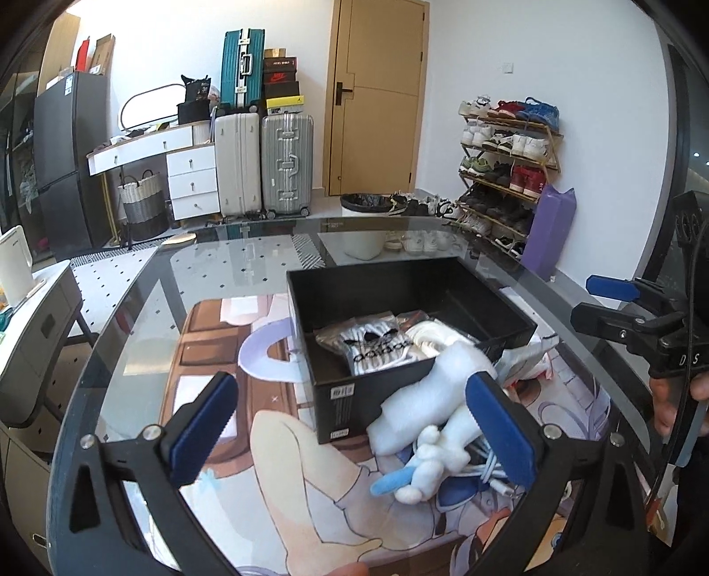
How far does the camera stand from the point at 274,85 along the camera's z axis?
138.0 centimetres

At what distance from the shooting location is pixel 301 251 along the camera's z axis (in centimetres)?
43.2

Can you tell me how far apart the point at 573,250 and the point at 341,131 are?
1993 mm

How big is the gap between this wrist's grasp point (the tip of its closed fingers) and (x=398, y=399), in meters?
0.04

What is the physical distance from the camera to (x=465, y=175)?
160.7cm

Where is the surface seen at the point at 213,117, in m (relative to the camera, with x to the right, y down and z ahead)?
(-0.894, -1.140, 1.308)

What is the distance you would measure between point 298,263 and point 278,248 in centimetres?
6.7

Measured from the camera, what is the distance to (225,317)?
27.7cm

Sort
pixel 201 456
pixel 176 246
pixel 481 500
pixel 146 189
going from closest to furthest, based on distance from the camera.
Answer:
1. pixel 201 456
2. pixel 481 500
3. pixel 176 246
4. pixel 146 189

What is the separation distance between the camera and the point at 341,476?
0.15 meters

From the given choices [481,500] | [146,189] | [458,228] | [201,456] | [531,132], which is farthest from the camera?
[146,189]

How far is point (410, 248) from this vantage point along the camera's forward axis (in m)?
0.48

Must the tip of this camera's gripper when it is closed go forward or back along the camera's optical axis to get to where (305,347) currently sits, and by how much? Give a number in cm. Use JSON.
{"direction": "forward", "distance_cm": 2.1}

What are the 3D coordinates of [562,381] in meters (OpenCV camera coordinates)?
(0.229, 0.094, 0.220)

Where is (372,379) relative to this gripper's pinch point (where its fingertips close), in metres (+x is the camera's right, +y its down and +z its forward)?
(0.010, 0.010, 0.008)

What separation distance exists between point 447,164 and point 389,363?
7.782 ft

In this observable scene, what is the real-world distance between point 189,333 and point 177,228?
185.2 centimetres

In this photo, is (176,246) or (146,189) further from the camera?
(146,189)

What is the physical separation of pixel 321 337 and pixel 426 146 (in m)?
2.60

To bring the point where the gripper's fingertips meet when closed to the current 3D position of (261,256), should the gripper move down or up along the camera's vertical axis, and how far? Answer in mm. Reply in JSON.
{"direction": "up", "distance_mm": 95}

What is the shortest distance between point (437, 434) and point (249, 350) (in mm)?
183

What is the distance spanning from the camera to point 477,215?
1750 millimetres

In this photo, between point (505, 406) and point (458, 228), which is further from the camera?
point (458, 228)

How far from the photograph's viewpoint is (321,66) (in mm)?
1633

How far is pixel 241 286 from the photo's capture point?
33.5cm

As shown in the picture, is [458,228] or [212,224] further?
[212,224]

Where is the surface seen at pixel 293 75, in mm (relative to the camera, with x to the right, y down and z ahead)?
(-413, -1518, 1398)
